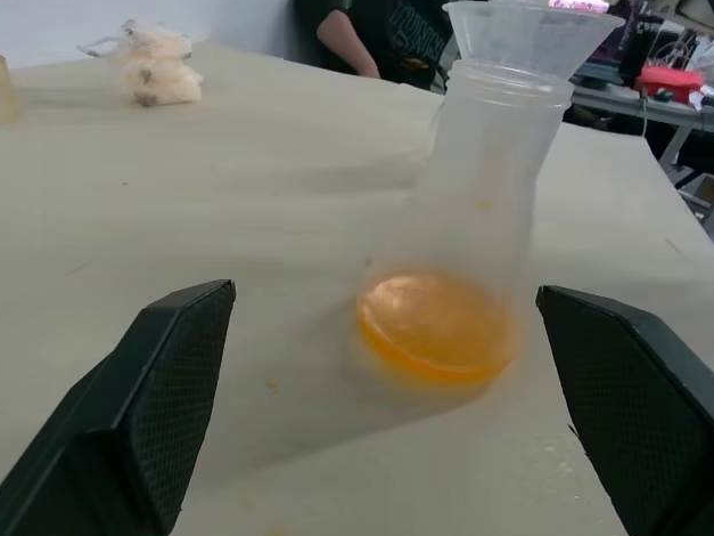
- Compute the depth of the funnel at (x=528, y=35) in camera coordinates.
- About 14.0 centimeters.
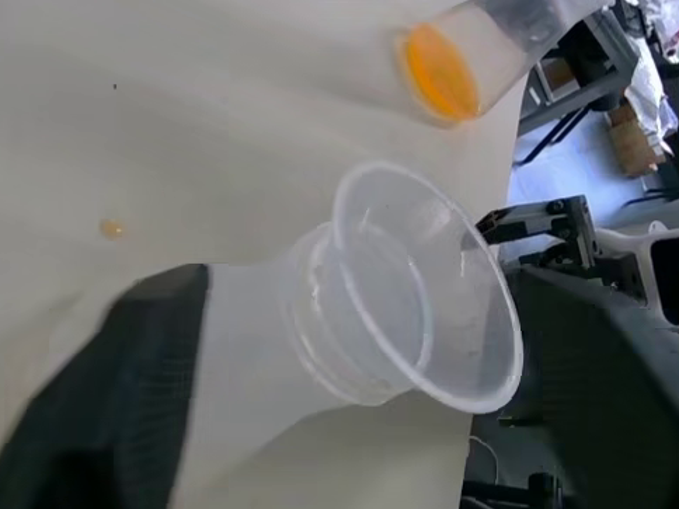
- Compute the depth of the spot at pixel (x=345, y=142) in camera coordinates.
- About 35.3 centimeters.
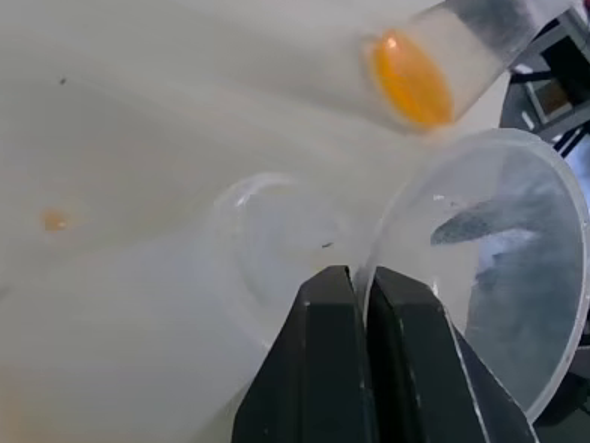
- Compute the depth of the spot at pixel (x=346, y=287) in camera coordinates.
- About 8.5 centimeters.
